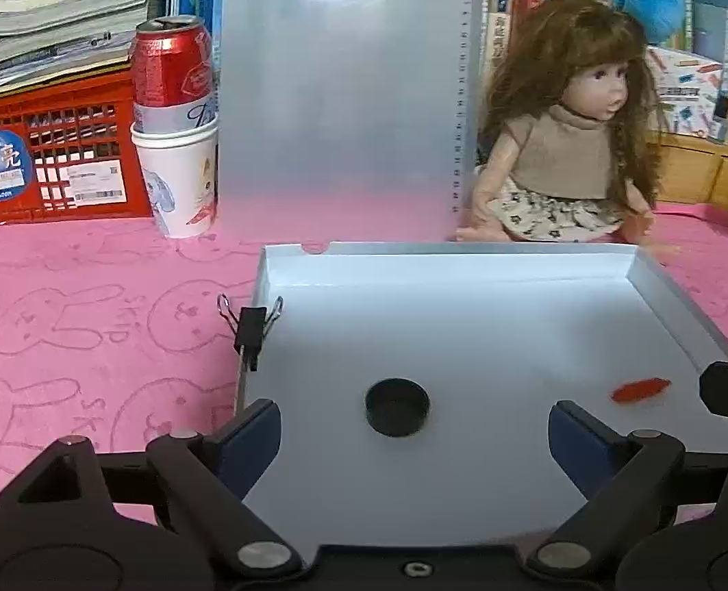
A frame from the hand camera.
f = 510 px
In this image, the red crate @ column 17, row 161 is behind the black round cap @ column 397, row 405 by roughly 6.1in.
The range from the camera to pixel column 303, row 101 is 16.1in.
Between the black binder clip @ column 251, row 325 and the translucent clipboard @ column 346, row 79, the one closer to the camera is the black binder clip.
From the lens, the shallow white box @ column 455, row 305 is about 13.9in away.
From the viewpoint of this photo, the doll @ column 572, row 127 is 16.0in away.
As far as I can tell, pixel column 242, row 287 is 14.6in from the camera.
The camera is separated from pixel column 579, row 295 by 14.4in.
